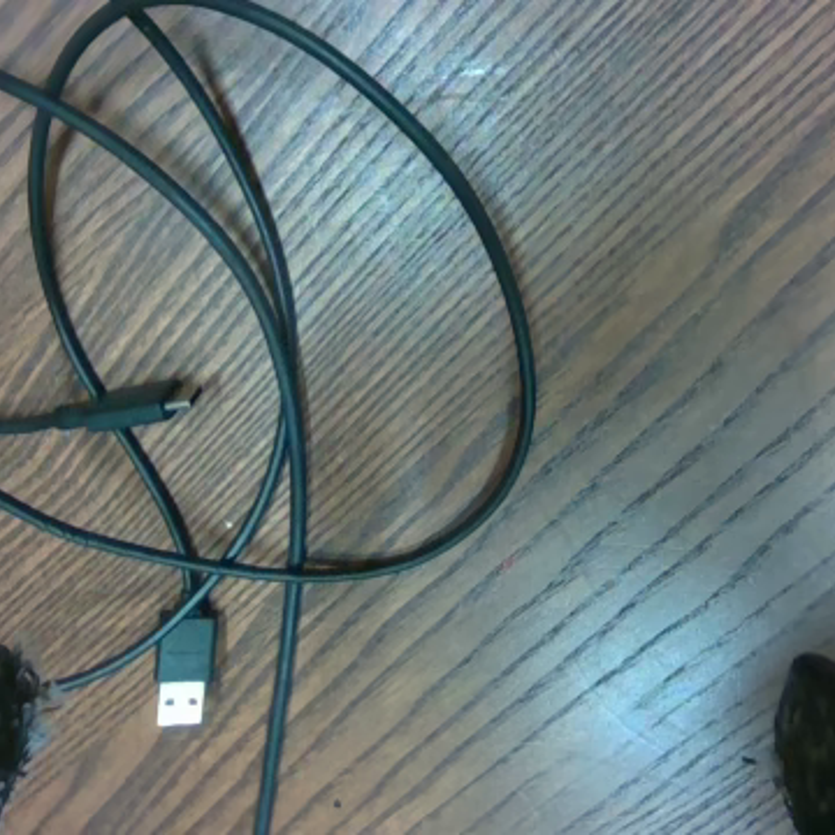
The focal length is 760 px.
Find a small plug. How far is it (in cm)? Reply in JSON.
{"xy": [186, 648], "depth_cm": 20.3}
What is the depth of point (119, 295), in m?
0.189
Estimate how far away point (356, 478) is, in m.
0.192
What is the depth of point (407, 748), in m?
0.209
